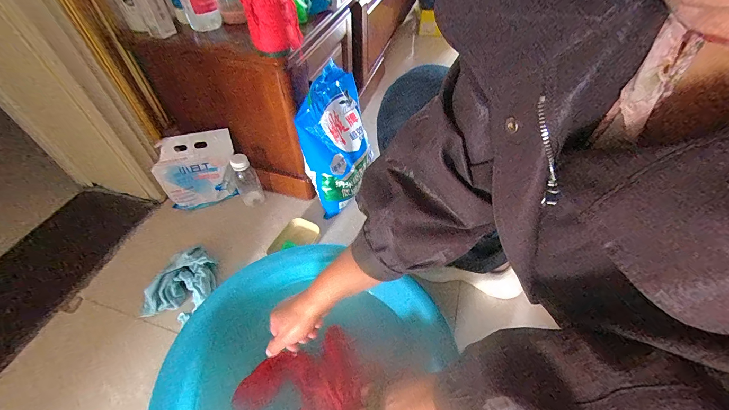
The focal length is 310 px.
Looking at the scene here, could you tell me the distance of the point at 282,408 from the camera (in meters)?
0.450

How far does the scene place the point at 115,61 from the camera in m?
0.656

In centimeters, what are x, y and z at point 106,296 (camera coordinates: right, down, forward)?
(-55.7, 19.9, 66.8)

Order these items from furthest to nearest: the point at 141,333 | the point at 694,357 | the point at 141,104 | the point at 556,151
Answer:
the point at 141,104 > the point at 141,333 > the point at 556,151 > the point at 694,357

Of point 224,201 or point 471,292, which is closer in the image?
point 471,292

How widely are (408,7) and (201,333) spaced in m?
1.656

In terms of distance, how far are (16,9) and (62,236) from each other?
1.657 ft

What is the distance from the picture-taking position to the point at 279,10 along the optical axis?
0.518 meters

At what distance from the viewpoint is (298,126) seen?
625 mm

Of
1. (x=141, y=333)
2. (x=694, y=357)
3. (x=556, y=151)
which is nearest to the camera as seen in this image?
(x=694, y=357)

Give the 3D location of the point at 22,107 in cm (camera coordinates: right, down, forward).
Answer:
(-77.9, -22.2, 70.4)

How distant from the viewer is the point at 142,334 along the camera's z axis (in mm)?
623

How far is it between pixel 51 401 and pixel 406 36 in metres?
1.859

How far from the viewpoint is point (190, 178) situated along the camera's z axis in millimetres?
778

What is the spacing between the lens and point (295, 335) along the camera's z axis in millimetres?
422

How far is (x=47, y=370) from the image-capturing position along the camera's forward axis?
57.5cm

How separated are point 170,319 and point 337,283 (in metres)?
0.448

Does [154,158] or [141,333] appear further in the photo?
[154,158]

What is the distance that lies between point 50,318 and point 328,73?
2.529 feet

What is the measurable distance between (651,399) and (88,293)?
0.905 meters

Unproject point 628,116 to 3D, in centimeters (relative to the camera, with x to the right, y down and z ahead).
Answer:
(15.3, -5.1, 17.9)

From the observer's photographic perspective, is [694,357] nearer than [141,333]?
Yes

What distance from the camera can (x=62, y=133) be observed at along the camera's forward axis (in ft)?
2.529
